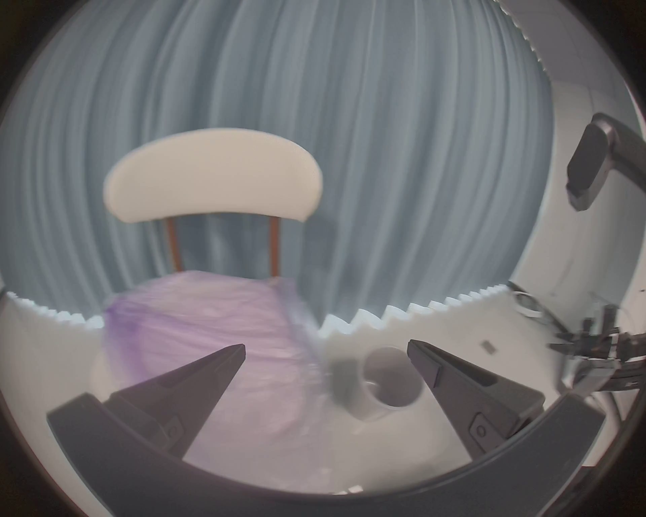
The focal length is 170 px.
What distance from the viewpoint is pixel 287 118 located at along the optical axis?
425 mm

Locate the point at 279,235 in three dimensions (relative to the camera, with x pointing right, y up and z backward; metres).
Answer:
(-0.121, 0.066, -0.467)

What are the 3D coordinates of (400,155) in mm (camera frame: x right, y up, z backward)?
(273, 369, -531)

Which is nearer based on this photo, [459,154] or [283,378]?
[283,378]

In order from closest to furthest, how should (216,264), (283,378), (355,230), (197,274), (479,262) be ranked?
(283,378)
(197,274)
(216,264)
(355,230)
(479,262)

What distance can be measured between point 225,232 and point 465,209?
3.713 feet

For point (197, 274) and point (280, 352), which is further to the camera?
point (197, 274)

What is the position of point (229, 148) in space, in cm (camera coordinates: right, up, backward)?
(-20.5, 24.2, -31.4)

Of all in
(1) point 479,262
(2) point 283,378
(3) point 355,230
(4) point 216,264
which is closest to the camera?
(2) point 283,378

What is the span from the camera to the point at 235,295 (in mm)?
379

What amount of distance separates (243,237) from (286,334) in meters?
0.386

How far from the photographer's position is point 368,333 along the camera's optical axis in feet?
2.887

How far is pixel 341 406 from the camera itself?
1.756ft

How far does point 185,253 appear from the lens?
50.6 centimetres

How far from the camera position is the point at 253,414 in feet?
0.580

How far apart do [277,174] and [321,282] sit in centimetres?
46.9

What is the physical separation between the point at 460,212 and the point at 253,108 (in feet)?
3.435

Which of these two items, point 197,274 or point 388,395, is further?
point 388,395

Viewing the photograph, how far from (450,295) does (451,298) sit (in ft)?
0.336

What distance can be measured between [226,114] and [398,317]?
4.143 ft

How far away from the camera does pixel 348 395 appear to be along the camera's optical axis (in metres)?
0.576

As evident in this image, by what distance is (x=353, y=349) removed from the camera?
78.2 centimetres

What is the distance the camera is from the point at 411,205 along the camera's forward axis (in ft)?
2.217
